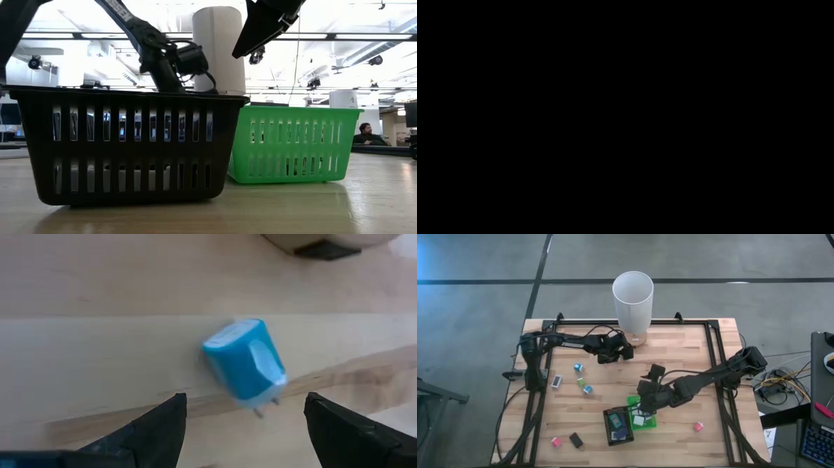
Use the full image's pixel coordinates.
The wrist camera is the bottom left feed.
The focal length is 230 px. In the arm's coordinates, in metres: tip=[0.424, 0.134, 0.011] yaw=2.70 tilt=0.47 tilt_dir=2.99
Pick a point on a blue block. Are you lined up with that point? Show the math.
Blue block: pixel (245, 360)
Where the gripper would land: (247, 402)
Offset right in the picture ≈ -0.006 m
Offset up in the picture ≈ 0.023 m
Picture right, in the arm's axes = (cos(yaw), sin(yaw)) = (cos(2.70), sin(2.70)) = (-0.904, 0.427)
Picture up, in the arm's axes = (-sin(yaw), cos(yaw)) = (-0.427, -0.904)
Move = offset right · picture right + offset up · picture up = -0.006 · (-0.904, 0.427) + 0.023 · (-0.427, -0.904) = (-0.004, -0.023) m
Goal = tip + move = (0.424, 0.134) + (-0.004, -0.023) = (0.420, 0.111) m
Distance to move = √((-0.004)² + (-0.023)²) = 0.023 m
Lined up (within 0.02 m)? 0.023 ≥ 0.02, so no
